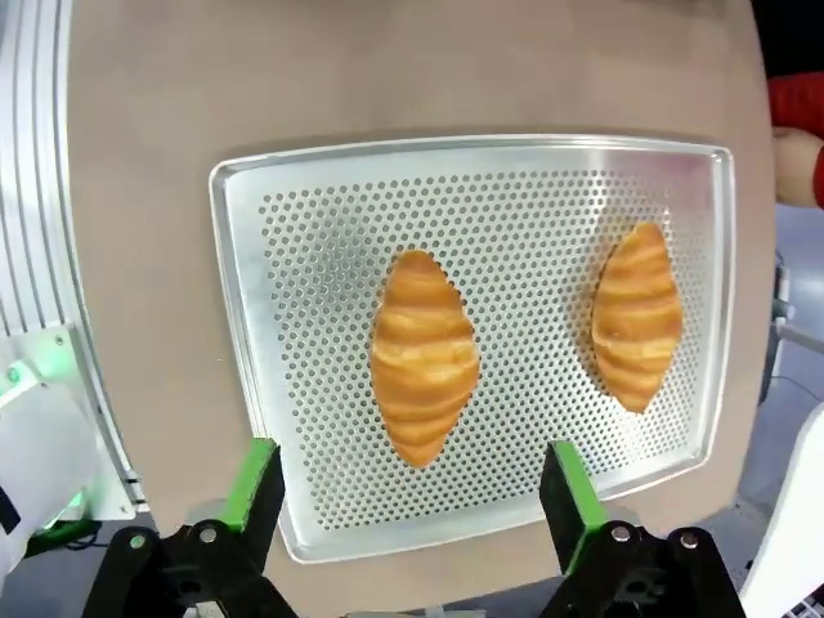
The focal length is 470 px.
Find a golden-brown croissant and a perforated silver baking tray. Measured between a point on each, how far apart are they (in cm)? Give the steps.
Golden-brown croissant: at (424, 357), depth ≈ 27.4 cm
Perforated silver baking tray: at (323, 232), depth ≈ 29.1 cm
Difference in the image plane ≈ 10.0 cm
Depth difference = 29.1 − 27.4 = 1.7 cm
Total distance = √(difference in the image plane² + depth difference²) = √(10.0² + 1.7²) = 10.1 cm
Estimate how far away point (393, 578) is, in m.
0.373
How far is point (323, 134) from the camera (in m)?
0.277
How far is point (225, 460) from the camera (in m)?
0.318
